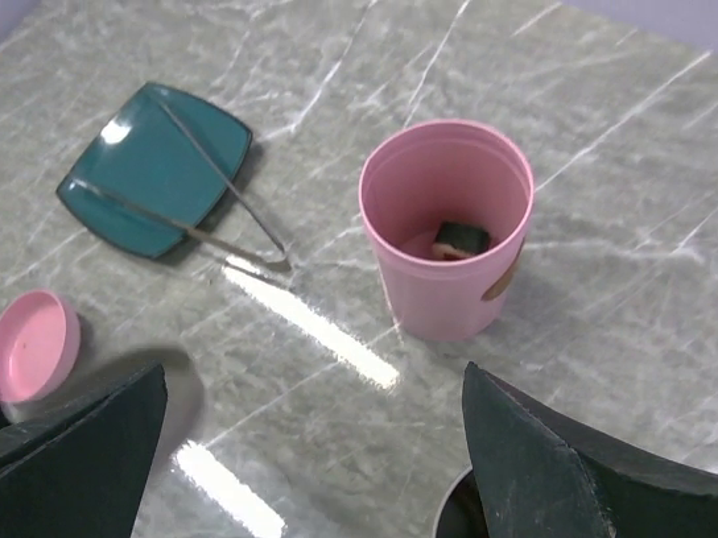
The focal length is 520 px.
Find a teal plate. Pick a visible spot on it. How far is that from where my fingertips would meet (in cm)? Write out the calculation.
Where the fingertips would meet: pixel (310, 378), depth ≈ 14.9 cm
Teal plate: pixel (141, 158), depth ≈ 56.7 cm
Forward = object depth − fingertip depth = 56.7 − 14.9 = 41.8 cm
Right of the fingertips ≈ -20.0 cm
Down from the fingertips ≈ -18.8 cm
Straight-line distance = √(forward² + right² + down²) = √(41.8² + (-20.0)² + (-18.8)²) = 50.0 cm
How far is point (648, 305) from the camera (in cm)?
41.8
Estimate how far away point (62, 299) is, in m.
0.500
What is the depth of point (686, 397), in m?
0.391
